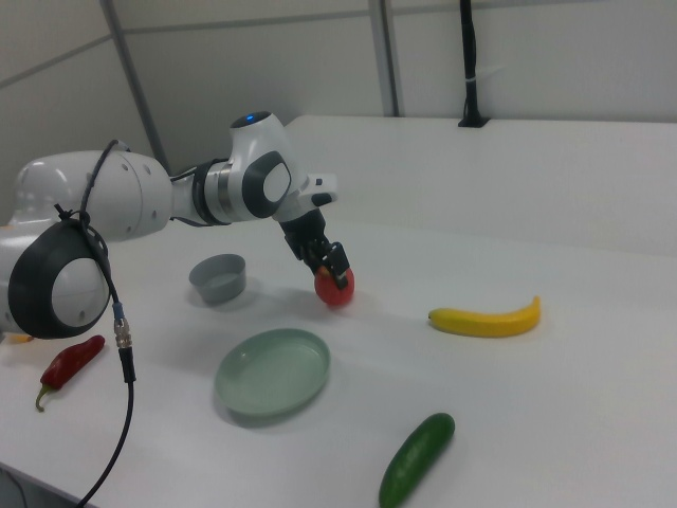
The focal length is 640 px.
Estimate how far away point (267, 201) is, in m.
0.960
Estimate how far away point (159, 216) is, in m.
0.775
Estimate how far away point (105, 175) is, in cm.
71.2
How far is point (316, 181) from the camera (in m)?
1.075
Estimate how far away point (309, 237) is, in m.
1.103
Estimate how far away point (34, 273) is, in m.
0.597
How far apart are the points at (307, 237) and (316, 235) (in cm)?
1.7
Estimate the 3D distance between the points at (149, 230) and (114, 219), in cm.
6.1
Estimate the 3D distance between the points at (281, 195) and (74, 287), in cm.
42.4
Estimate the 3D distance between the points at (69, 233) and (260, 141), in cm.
40.5
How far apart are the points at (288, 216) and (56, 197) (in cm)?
45.1
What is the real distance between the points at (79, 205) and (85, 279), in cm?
10.3
